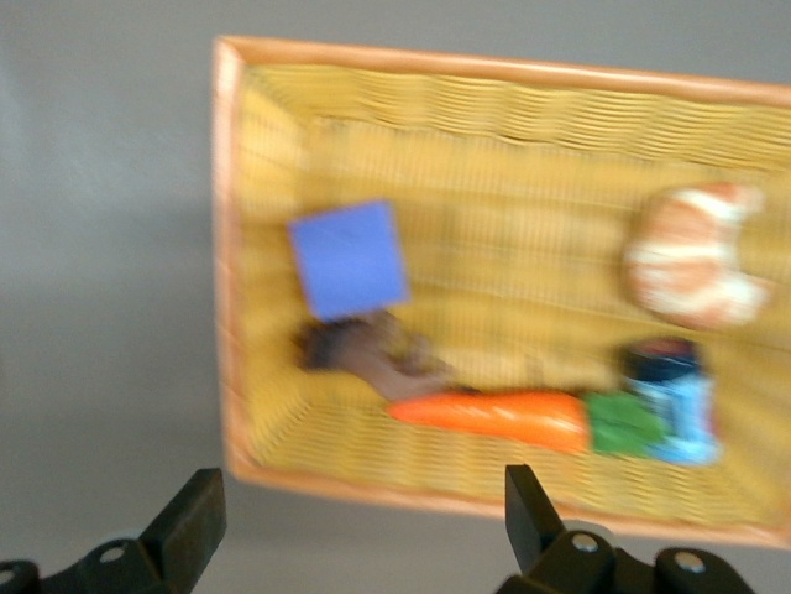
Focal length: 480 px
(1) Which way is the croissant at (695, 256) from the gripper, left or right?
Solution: right
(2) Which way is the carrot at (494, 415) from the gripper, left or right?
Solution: right
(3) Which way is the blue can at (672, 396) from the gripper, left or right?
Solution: right
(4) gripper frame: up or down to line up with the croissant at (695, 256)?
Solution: up
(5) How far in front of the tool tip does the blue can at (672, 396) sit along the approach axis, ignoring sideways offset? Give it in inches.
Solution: 6.1
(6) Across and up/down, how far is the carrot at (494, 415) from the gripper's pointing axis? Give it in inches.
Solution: 3.3 right; 1.9 down
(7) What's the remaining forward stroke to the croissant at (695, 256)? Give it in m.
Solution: 0.148
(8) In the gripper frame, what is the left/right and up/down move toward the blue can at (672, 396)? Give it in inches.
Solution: 7.8 right; 1.0 down
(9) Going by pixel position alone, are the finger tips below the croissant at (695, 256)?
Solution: yes
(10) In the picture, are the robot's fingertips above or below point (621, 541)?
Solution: above
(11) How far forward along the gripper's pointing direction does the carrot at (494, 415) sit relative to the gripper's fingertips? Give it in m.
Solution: 0.188
